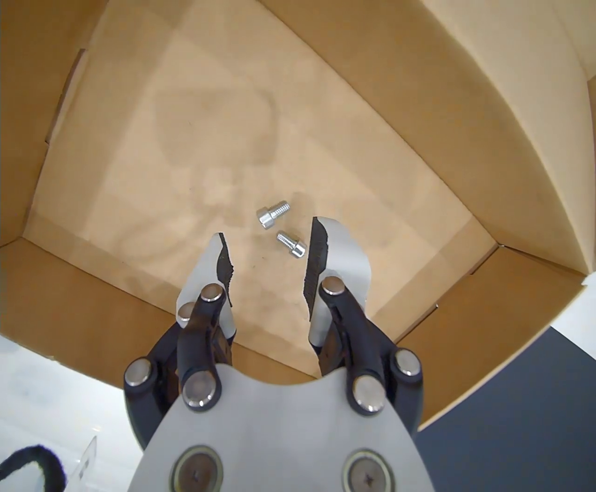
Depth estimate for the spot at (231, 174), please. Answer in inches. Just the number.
5.5
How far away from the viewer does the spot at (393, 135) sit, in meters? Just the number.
0.137
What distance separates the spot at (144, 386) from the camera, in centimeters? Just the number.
6.4
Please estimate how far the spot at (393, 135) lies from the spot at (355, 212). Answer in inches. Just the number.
2.1
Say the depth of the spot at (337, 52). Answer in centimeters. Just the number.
10.7
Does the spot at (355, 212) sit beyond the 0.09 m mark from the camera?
yes
